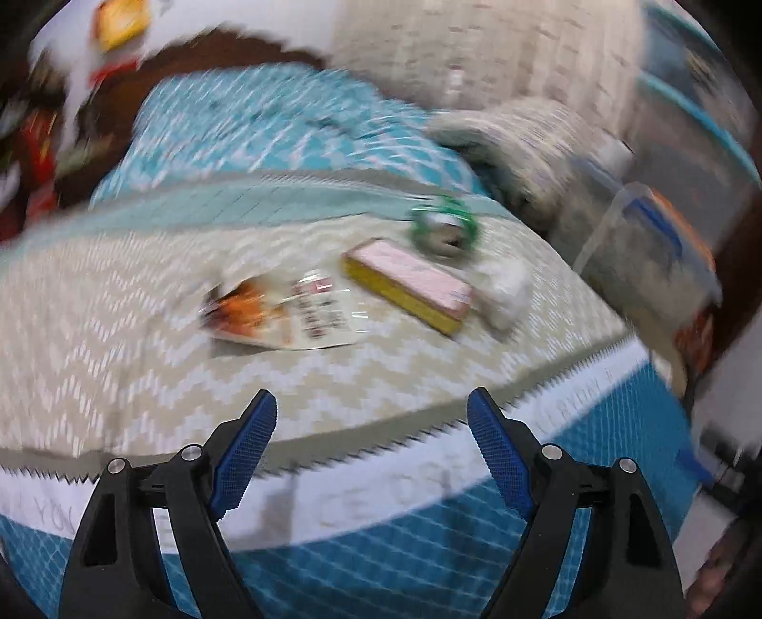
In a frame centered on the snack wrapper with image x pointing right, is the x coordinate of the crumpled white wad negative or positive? Positive
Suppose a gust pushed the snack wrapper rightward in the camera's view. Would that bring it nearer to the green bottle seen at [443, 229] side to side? Yes
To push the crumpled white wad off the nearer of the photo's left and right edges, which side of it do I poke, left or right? Left
